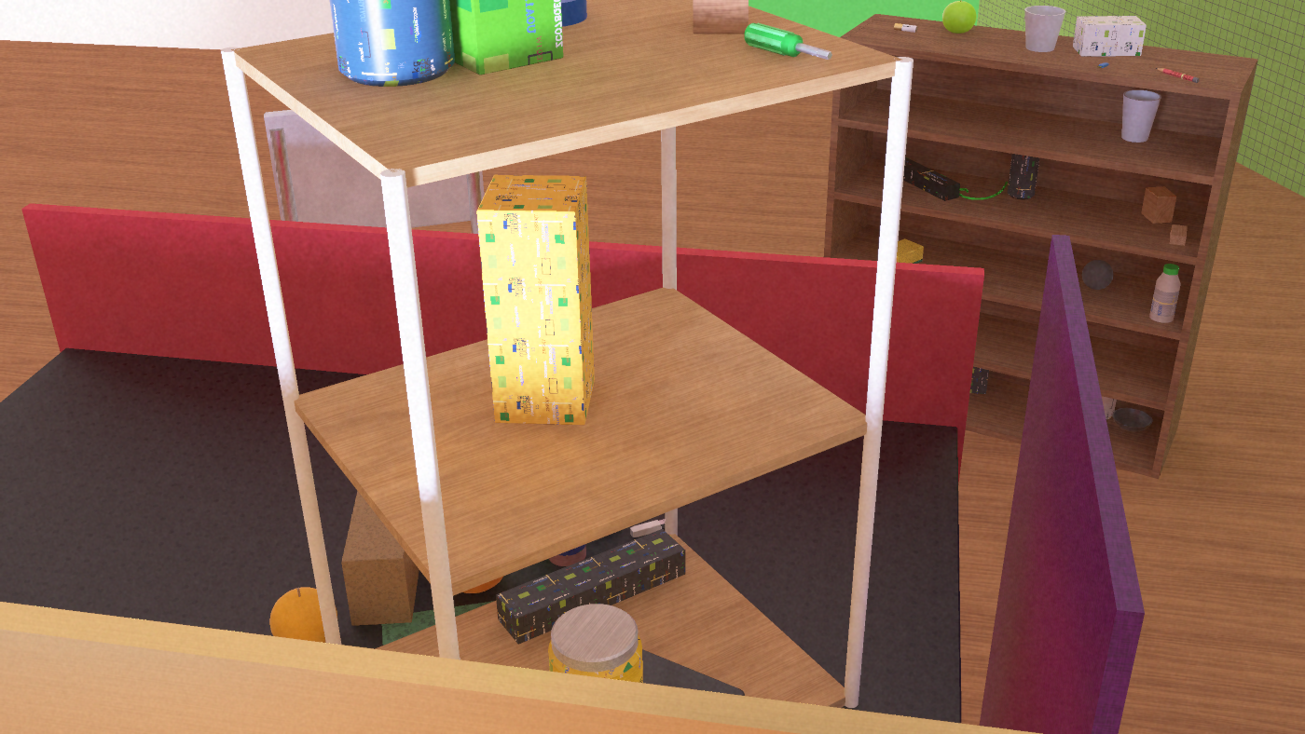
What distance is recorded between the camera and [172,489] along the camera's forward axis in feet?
5.30

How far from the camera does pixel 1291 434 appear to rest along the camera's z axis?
3.08 meters

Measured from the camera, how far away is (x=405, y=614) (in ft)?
4.54

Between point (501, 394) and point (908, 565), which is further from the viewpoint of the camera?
point (908, 565)

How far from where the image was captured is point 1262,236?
13.361 feet

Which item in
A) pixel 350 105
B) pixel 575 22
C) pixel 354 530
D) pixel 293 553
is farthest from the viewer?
pixel 293 553

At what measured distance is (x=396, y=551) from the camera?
1358mm

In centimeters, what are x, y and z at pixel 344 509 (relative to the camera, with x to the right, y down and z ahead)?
(-36.9, 17.0, 157.4)

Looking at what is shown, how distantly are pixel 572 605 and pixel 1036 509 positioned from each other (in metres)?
0.56

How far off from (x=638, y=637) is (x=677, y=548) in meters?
0.27

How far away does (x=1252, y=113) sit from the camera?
4517mm

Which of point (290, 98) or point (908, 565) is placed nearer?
point (290, 98)

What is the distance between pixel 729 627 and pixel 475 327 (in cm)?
62.0

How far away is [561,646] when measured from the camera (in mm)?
1142

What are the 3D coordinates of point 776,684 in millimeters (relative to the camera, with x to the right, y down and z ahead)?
(121, 311, 1288)

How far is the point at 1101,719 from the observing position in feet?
3.40

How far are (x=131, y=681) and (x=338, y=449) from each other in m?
0.42

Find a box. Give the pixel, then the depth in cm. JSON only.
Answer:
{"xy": [538, 297], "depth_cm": 106.2}
